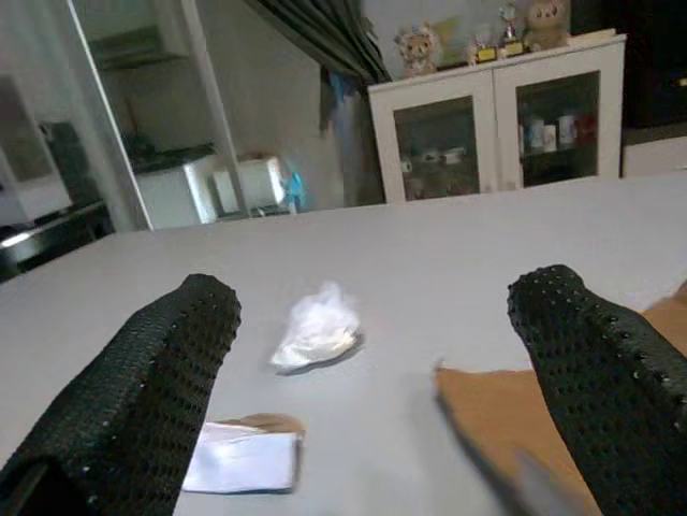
Query: Roughly how much farther back than the tissue near (317,329) is the surface at (360,25), in mm? Roughly is fine.
Result: 1005mm
Query: Distance, the tissue near (317,329) to the surface at (472,81), in mm? Roughly is fine.
Result: 1020mm
Query: Estimate depth: the surface at (454,73). In mm, please. Roughly is fine.
Result: 1109mm
Query: Estimate the camera's range to the surface at (352,69). In mm, please. Roughly is fine.
Result: 1344mm
Query: From this vantage point, how far off is the surface at (395,440), in mm? Roughly is fine.
Result: 221mm
Query: Of the surface at (409,30) and the surface at (349,349), which has the smaller depth?
Result: the surface at (349,349)
